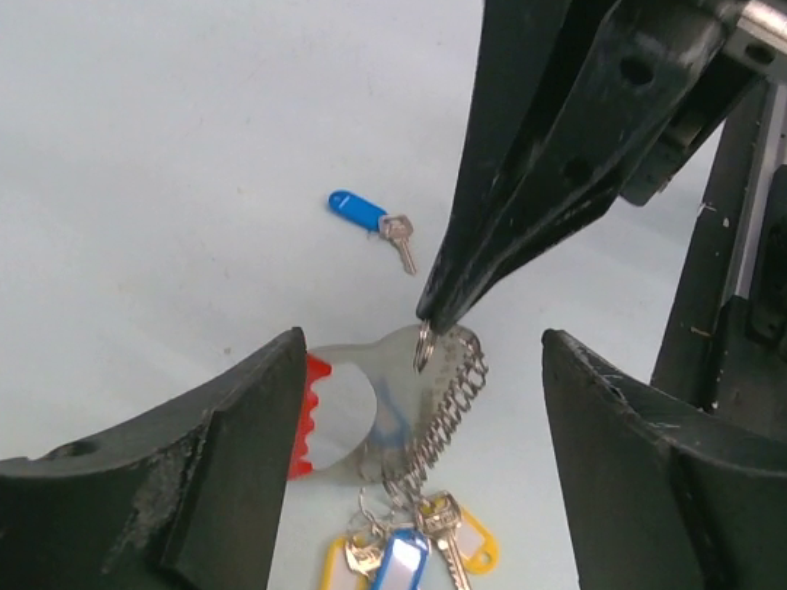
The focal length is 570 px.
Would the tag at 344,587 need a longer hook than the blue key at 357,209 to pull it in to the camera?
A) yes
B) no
B)
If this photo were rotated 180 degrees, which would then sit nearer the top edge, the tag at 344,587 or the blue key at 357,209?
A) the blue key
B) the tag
B)
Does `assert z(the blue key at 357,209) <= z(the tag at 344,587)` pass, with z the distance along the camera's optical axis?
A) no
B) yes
A)
